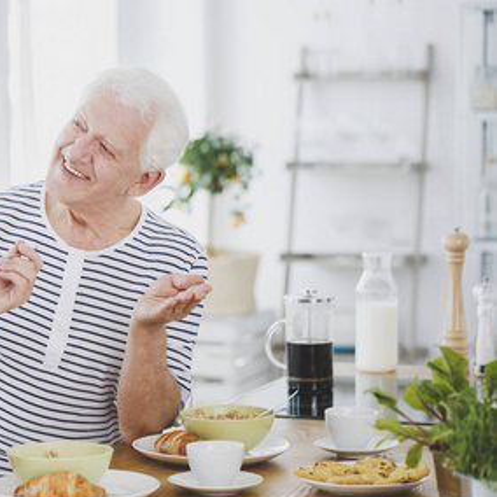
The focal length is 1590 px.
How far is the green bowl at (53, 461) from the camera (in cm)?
241.5
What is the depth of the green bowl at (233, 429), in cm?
261.5
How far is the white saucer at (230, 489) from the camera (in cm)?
244.9
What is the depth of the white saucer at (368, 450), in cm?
266.6
